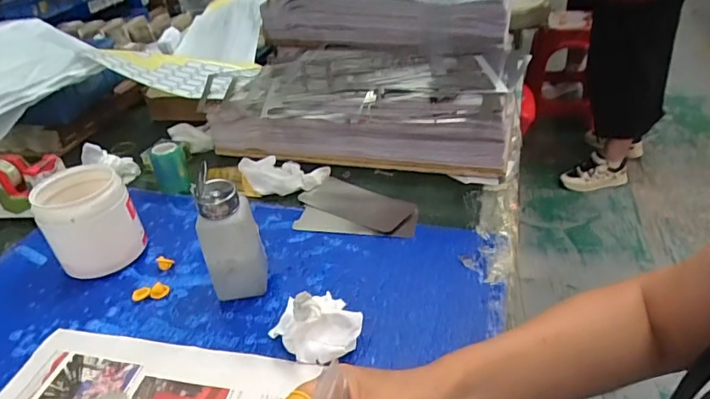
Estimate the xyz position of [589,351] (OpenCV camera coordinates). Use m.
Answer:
(0.188, 0.122, 0.385)

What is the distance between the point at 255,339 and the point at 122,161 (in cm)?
41.7

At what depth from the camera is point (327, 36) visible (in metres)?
0.88

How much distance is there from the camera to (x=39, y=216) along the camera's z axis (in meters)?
0.51

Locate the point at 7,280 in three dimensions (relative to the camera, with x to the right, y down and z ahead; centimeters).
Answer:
(-41.5, 9.7, 57.4)

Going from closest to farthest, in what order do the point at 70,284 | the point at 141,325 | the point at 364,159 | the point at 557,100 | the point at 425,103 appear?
the point at 141,325, the point at 70,284, the point at 425,103, the point at 364,159, the point at 557,100

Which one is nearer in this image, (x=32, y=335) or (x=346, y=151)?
(x=32, y=335)

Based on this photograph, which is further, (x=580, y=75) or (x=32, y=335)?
(x=580, y=75)

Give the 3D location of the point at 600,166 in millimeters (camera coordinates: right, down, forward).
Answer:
(940, -125, 1838)

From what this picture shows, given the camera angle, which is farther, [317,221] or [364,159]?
[364,159]

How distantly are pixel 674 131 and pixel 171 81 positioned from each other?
91.46 inches

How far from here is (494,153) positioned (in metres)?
0.64

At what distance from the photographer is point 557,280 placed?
151.3 cm

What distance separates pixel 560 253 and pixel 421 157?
1.12m

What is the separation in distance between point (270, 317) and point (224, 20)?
0.67 meters

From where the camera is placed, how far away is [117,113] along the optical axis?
0.90 meters

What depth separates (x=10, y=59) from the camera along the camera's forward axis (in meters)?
0.81

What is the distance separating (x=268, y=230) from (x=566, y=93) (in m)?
2.26

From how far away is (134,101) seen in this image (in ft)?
3.20

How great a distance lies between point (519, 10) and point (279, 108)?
0.67 metres

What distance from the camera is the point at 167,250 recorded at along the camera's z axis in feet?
1.95

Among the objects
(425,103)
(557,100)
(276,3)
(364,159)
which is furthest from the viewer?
(557,100)

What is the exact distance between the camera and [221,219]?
0.47 metres
